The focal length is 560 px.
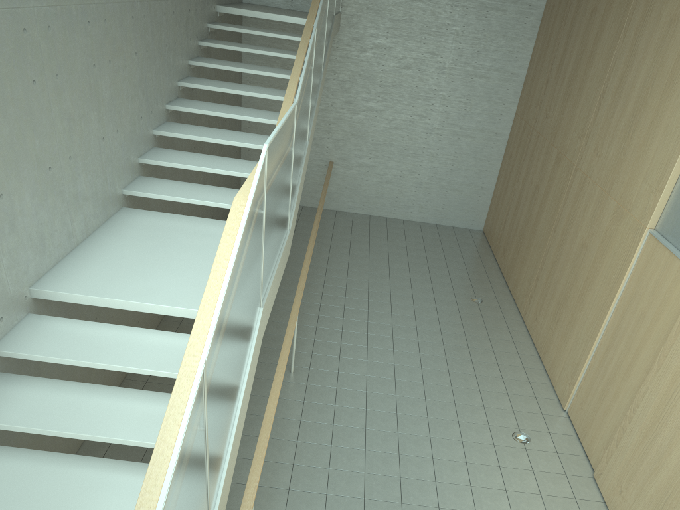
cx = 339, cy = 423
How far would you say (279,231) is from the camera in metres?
4.37

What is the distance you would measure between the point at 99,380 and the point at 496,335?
4941 mm

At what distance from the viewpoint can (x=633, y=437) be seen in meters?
4.80

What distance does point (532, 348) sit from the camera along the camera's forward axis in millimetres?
7328

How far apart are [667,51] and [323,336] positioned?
4.29 metres

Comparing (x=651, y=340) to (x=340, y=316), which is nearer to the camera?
(x=651, y=340)

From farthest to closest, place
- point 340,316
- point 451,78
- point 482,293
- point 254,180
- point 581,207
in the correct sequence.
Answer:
point 451,78, point 482,293, point 340,316, point 581,207, point 254,180

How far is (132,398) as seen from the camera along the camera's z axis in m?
3.46

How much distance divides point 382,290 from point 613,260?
3.38m

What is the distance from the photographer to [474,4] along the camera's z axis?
8791 mm

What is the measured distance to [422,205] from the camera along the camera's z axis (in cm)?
1068

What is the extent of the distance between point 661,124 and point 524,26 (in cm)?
538

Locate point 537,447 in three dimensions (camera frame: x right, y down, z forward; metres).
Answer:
(1.99, 0.24, 5.67)

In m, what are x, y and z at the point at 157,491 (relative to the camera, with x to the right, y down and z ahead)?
(-0.71, 0.26, 2.20)

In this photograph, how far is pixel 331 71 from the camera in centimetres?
943

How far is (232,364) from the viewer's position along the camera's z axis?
297cm

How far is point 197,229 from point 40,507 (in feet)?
9.74

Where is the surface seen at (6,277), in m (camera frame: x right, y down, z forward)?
(-2.06, -0.90, 3.50)

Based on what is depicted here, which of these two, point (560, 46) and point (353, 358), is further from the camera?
point (560, 46)

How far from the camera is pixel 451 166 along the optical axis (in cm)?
1023

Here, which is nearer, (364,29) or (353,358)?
(353,358)

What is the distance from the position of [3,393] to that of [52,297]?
81 centimetres

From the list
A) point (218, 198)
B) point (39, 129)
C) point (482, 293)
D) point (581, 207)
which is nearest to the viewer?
point (39, 129)
